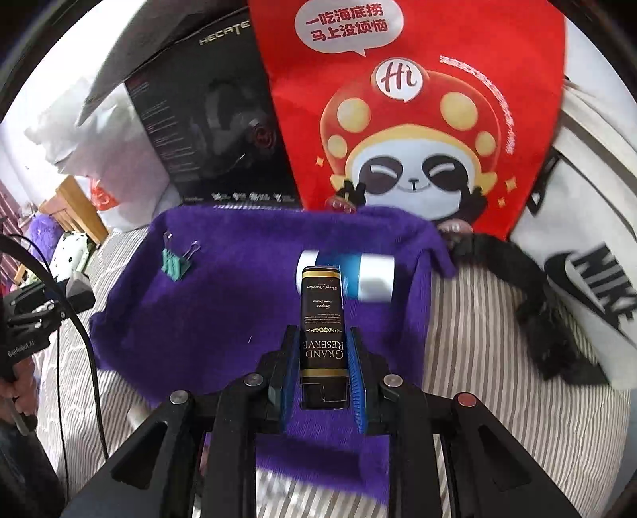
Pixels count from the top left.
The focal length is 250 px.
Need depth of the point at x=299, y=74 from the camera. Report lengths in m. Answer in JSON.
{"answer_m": 0.140}
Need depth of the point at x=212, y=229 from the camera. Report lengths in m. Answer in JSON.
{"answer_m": 0.265}
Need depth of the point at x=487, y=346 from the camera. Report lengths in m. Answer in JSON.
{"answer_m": 0.165}
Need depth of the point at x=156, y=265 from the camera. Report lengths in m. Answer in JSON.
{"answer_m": 0.264}
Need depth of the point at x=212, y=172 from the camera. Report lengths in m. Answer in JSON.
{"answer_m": 0.269}
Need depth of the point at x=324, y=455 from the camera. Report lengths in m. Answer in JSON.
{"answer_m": 0.135}
